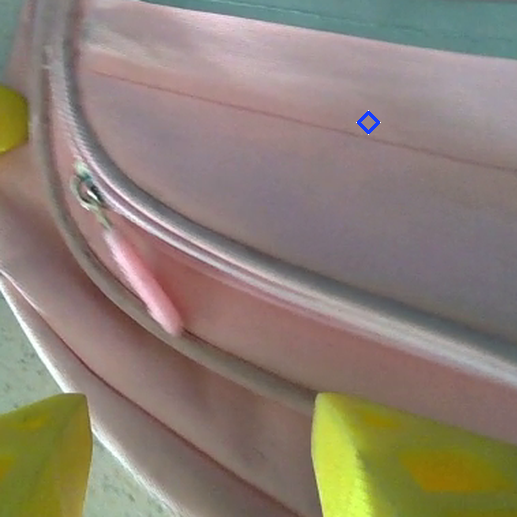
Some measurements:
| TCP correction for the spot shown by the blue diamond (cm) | right 3.7 and up 4.0 |
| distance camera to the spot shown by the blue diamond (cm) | 11.6 |
